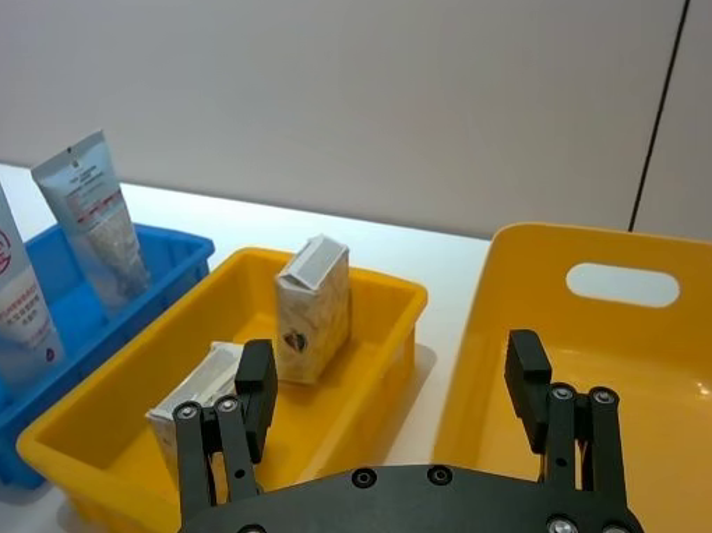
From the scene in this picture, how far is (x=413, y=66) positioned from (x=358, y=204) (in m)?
0.183

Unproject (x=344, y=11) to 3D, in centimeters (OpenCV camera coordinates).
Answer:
(-1.2, -25.5, 54.6)

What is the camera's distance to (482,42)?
51.5 centimetres

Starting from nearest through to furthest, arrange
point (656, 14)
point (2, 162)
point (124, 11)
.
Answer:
point (656, 14)
point (124, 11)
point (2, 162)

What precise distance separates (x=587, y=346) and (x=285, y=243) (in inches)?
13.45

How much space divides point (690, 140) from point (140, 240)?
527 millimetres

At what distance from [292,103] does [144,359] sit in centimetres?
35.0

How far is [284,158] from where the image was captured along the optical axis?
67.2 cm

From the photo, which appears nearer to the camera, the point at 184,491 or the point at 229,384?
the point at 184,491

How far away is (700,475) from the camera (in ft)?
1.184

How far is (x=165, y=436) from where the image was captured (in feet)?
0.992

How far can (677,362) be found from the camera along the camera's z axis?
1.409 feet

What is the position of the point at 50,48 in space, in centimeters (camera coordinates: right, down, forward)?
(-39.0, -28.0, 70.6)

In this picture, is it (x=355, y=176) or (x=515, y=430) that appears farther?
(x=355, y=176)

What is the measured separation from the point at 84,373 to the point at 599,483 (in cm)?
36.3

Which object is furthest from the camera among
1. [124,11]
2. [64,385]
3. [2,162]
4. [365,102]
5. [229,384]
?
[2,162]

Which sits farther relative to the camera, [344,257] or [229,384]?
[344,257]

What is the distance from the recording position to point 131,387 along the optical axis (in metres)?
0.390

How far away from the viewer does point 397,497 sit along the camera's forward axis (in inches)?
4.54

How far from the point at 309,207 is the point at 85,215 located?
0.998ft

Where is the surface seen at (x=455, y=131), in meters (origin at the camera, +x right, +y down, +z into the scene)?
(0.105, -0.142, 0.575)

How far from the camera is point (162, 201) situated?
2.407 feet

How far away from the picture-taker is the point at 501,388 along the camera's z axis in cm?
43.3
